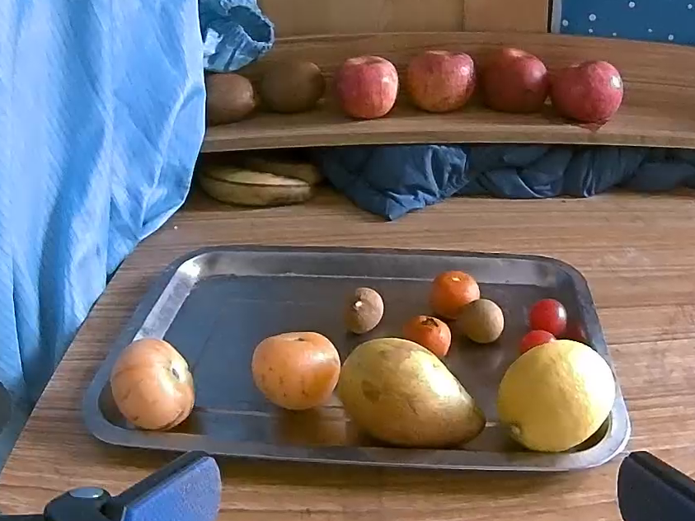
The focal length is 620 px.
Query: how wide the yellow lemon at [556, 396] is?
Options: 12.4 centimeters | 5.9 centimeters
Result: 5.9 centimeters
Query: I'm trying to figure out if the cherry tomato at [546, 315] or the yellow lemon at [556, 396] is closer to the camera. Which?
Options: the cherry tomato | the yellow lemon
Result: the yellow lemon
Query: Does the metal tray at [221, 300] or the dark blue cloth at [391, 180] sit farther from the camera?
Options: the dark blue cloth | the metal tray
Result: the dark blue cloth
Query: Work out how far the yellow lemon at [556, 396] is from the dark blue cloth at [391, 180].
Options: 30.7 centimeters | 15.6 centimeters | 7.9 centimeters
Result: 30.7 centimeters
